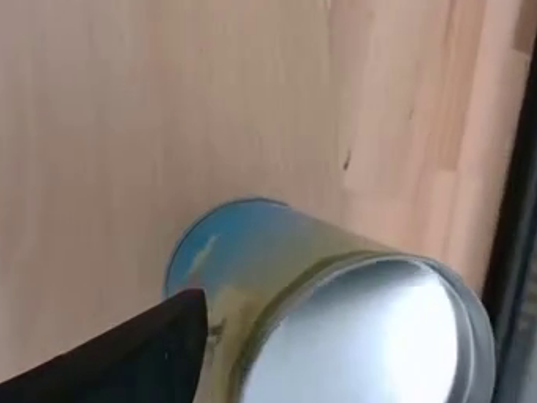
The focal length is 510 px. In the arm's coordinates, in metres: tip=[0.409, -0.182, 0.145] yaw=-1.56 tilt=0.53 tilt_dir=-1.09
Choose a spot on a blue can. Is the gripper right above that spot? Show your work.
Blue can: pixel (339, 345)
Spot straight below the gripper: (340, 286)
Offset right in the image ~ 0.001 m
Offset up in the image ~ -0.016 m
Image right, in the arm's axes = (cos(yaw), sin(yaw)) = (cos(-1.56), sin(-1.56)) = (0.011, -1.000)
Image up, in the arm's axes = (-sin(yaw), cos(yaw)) = (1.000, 0.011)
Move = offset right * image right + offset up * image up = 0.001 * (0.011, -1.000) + (-0.016) * (1.000, 0.011) = (-0.016, -0.001) m
Target = tip + move = (0.409, -0.182) + (-0.016, -0.001) = (0.393, -0.183) m
Distance to move = sqrt((-0.016)**2 + (-0.001)**2) = 0.016 m
Lined up (within 0.02 m)? 0.016 < 0.02, so yes
